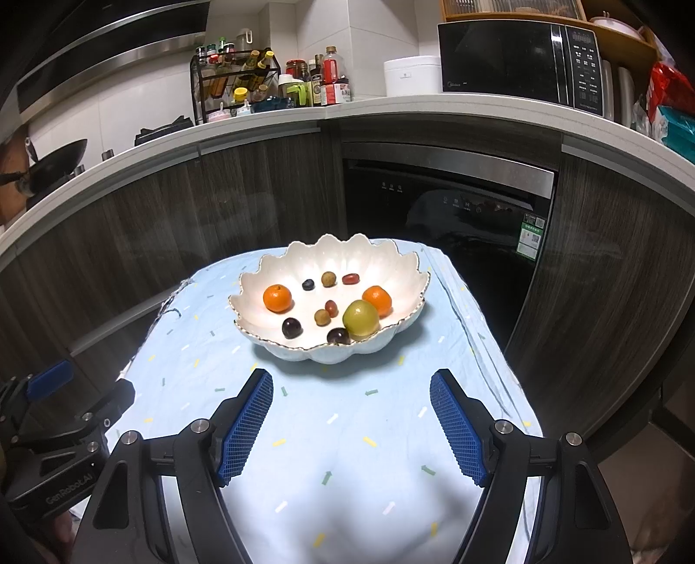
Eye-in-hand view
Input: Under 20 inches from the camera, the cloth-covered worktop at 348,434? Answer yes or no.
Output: yes
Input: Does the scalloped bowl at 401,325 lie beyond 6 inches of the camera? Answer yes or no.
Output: yes
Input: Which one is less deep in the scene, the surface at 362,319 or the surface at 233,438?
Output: the surface at 233,438
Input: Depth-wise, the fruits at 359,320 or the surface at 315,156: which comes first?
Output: the fruits at 359,320
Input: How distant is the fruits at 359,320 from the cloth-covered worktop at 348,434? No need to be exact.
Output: 6 inches
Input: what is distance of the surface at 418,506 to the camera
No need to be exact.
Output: 7 inches
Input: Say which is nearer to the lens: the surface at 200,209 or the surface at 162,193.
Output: the surface at 162,193
